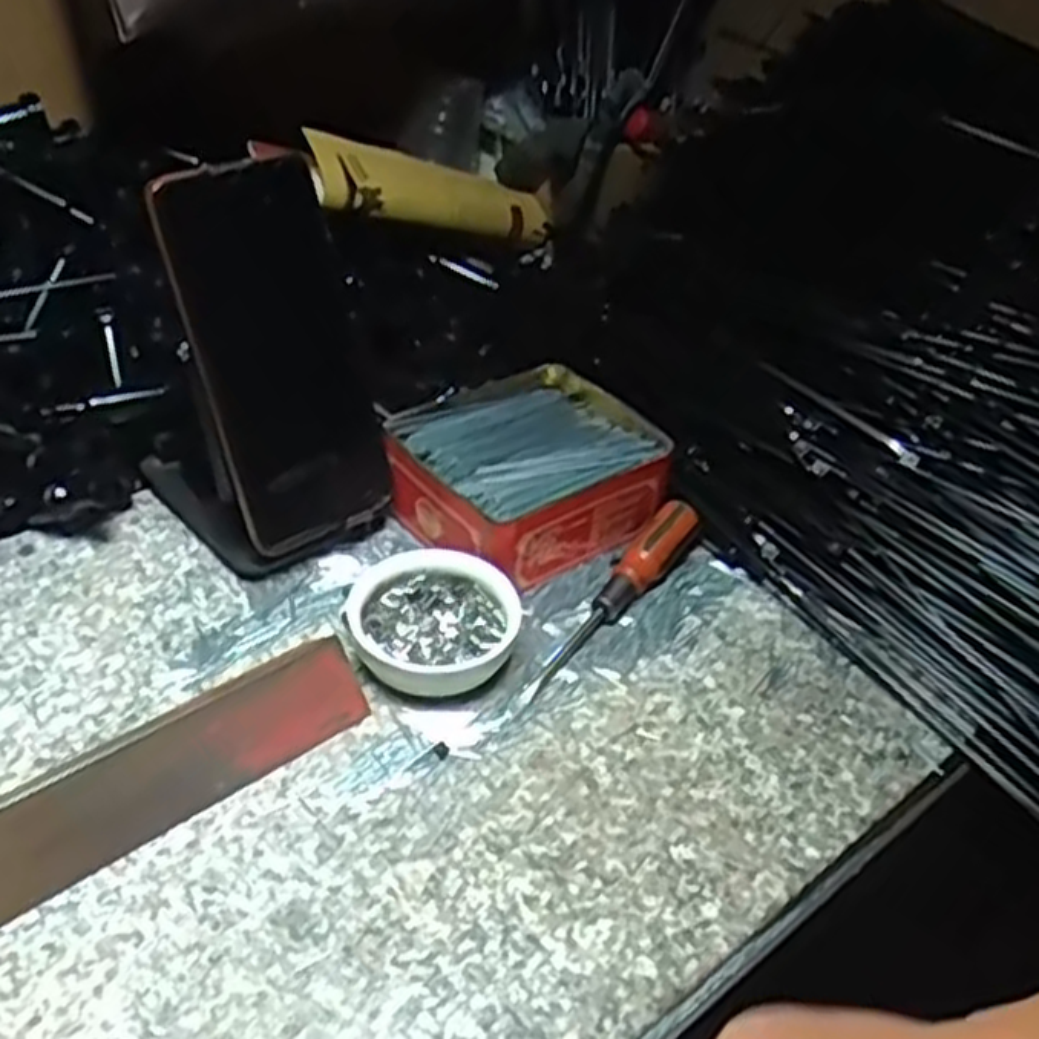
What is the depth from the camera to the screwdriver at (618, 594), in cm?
48.7
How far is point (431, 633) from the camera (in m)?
0.45
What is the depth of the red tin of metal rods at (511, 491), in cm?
54.1
